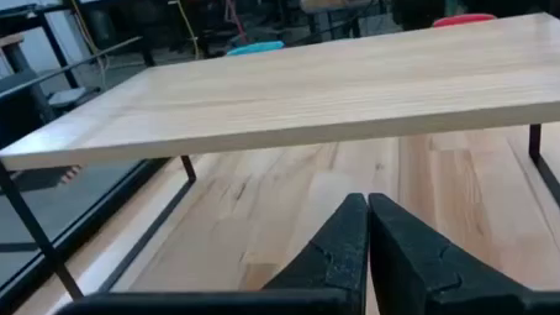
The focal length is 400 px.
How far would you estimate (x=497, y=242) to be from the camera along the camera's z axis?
32.1 cm

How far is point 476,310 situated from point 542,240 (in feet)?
1.099

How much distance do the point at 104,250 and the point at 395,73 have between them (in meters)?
0.367

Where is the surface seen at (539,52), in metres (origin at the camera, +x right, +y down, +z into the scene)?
(0.173, -0.070, 0.243)

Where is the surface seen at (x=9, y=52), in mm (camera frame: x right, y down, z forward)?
(-2208, -868, 3519)

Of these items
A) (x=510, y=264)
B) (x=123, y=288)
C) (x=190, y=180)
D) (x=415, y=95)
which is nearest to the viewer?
(x=415, y=95)

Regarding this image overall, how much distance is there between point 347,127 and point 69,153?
0.596 ft

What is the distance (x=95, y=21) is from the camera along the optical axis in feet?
17.475

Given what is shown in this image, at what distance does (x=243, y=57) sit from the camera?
411mm

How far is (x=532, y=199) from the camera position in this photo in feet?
1.176

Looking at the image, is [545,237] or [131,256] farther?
[131,256]

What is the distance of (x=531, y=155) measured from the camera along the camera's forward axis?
41.8cm

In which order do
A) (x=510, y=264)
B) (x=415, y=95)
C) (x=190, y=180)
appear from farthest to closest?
(x=190, y=180) → (x=510, y=264) → (x=415, y=95)

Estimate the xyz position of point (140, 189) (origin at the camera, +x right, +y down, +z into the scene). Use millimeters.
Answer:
(-192, 44, 584)

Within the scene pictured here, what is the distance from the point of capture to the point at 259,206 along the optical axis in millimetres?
477

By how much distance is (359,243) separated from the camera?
7.4cm

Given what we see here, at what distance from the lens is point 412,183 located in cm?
43.7

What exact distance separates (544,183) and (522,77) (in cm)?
21.8

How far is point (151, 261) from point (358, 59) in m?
0.289

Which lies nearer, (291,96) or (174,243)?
(291,96)

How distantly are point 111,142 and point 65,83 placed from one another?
15.653 ft

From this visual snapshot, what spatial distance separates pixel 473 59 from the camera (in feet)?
0.845

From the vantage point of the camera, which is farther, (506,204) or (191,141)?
(506,204)
